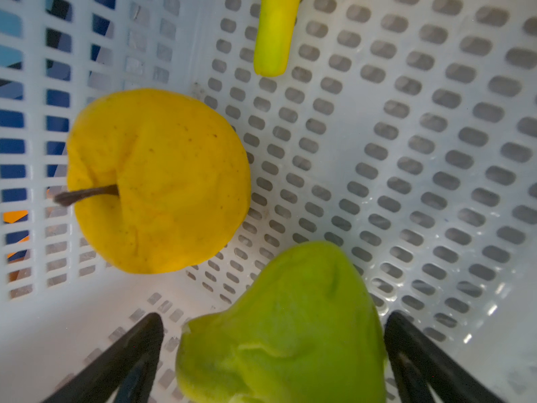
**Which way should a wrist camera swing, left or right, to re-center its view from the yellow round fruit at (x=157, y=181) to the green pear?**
right

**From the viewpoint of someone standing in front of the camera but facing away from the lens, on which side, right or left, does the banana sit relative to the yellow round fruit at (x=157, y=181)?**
right

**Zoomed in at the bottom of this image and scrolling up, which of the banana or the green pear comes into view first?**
the green pear

